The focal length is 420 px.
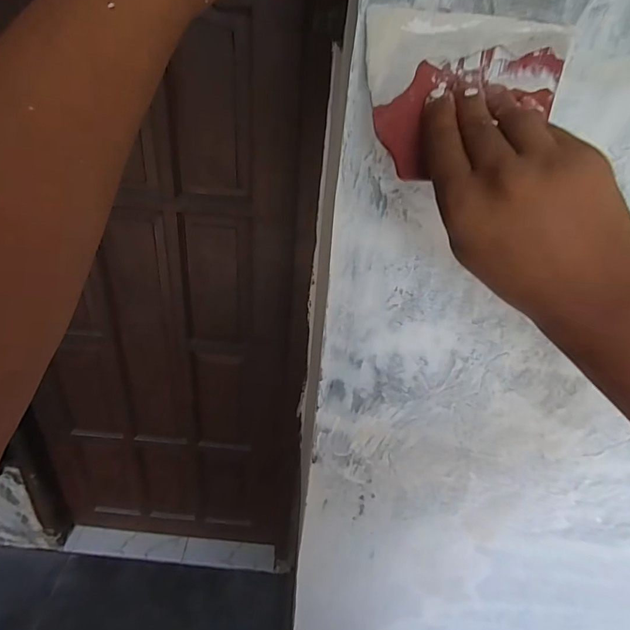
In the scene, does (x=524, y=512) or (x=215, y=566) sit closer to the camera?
(x=524, y=512)

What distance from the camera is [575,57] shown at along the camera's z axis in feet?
0.806

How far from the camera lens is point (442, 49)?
0.790ft

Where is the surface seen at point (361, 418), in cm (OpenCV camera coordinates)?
(4.7, 10.3, 44.5)

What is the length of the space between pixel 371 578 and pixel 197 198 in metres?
0.771

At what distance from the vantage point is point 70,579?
4.860ft

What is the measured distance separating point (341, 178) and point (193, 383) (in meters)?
1.047

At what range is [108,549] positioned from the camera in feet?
5.180

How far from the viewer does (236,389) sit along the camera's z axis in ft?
4.021

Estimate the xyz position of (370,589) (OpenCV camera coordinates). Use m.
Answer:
(0.076, 0.379, 0.634)

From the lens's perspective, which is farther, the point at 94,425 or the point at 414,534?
the point at 94,425

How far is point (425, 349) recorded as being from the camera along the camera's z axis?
38.8 cm

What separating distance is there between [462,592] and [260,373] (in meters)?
0.695

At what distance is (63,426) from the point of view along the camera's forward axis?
1.327m

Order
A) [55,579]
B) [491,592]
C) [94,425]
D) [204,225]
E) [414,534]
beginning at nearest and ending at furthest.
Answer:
[414,534] < [491,592] < [204,225] < [94,425] < [55,579]

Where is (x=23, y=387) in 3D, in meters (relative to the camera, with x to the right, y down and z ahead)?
(-0.126, 0.029, 0.182)

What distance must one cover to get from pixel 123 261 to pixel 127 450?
71.7 centimetres

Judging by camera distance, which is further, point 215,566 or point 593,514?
point 215,566

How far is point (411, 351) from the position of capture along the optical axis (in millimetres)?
390

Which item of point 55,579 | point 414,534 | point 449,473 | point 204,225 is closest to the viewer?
point 449,473

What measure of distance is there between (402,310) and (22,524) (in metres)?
1.711

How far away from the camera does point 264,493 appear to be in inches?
58.25

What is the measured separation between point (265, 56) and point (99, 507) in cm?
155.4
